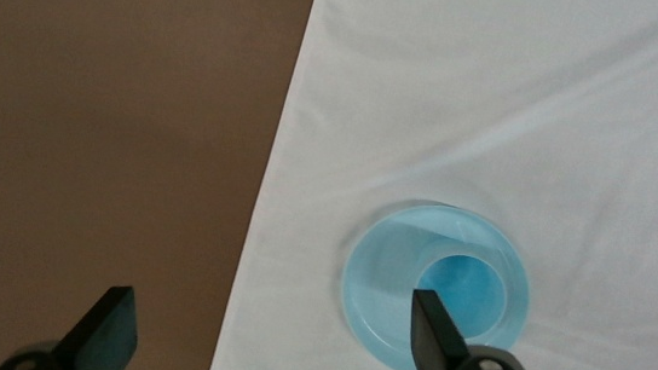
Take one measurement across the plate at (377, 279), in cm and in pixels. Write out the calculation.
Real span ≈ 18.4 cm
Edges: (344, 313), (520, 258)
Apparent span = sqrt((520 - 344)^2 + (313 - 258)^2) = 184 px
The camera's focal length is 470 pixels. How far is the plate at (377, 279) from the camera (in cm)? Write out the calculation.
Depth = focal length * real span / apparent span = 470 * 18.4 / 184 = 47.0 cm
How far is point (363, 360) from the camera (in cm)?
49.7
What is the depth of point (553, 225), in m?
0.46
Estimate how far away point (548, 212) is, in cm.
45.5
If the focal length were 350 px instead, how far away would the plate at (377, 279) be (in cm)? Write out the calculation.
Depth = focal length * real span / apparent span = 350 * 18.4 / 184 = 35.0 cm
